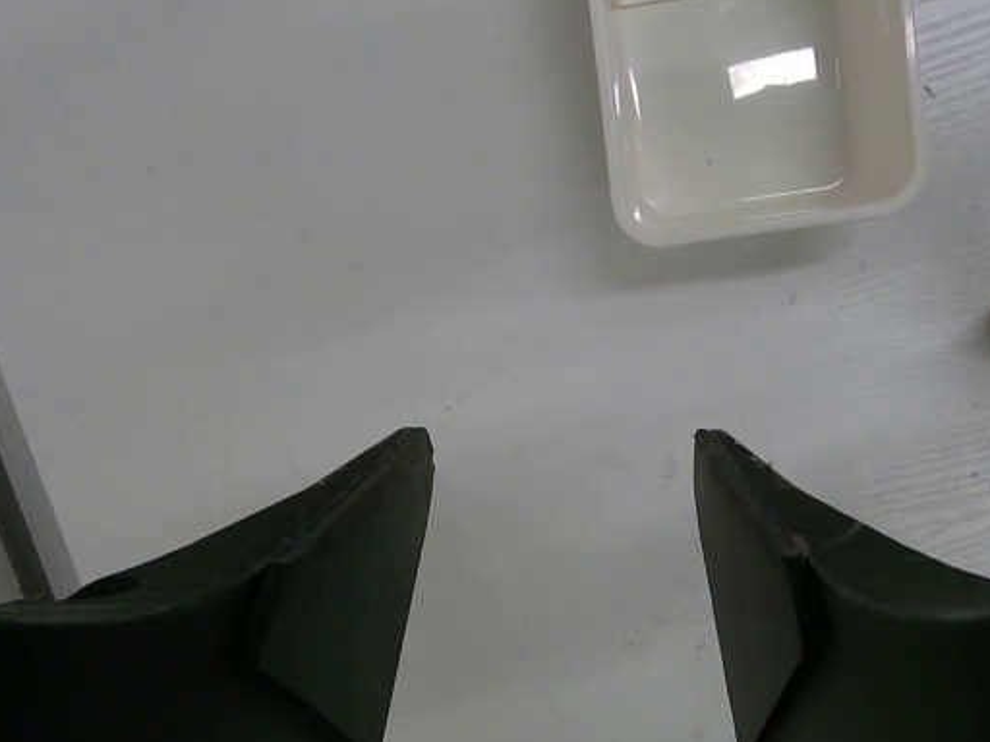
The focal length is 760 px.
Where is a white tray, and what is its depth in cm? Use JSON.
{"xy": [755, 31], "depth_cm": 28.8}
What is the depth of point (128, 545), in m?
0.348
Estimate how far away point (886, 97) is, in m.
0.251
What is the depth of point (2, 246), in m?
0.334
